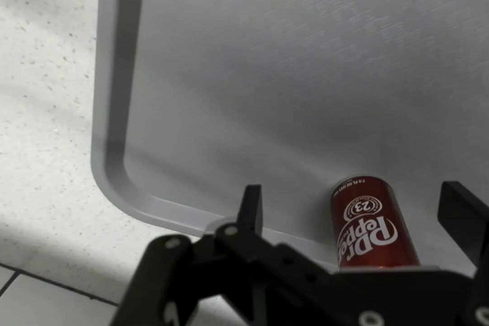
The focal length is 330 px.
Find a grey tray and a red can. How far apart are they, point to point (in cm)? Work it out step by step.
Grey tray: pixel (286, 95), depth ~ 24.8 cm
Red can: pixel (371, 232), depth ~ 23.0 cm
Offset across the image ~ 11.5 cm
Depth offset = 24.8 - 23.0 = 1.8 cm
Straight-line distance = sqrt(offset across the image**2 + depth offset**2) = sqrt(11.5**2 + 1.8**2) = 11.6 cm
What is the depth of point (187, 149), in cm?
27.7
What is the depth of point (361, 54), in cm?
22.9
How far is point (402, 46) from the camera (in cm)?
22.6
